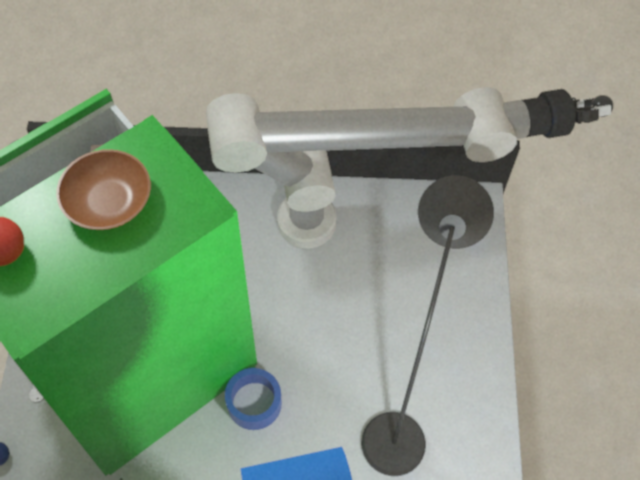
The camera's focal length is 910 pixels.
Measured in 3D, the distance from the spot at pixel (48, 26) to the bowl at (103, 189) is 190 cm.
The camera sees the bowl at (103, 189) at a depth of 119 cm.
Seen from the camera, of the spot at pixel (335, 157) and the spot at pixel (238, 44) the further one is the spot at pixel (238, 44).
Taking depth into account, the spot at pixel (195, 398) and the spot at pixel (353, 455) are 29 cm apart.
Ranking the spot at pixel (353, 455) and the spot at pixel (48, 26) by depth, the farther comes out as the spot at pixel (48, 26).
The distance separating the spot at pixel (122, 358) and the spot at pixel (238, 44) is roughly 178 cm.
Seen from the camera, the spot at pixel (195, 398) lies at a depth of 158 cm.
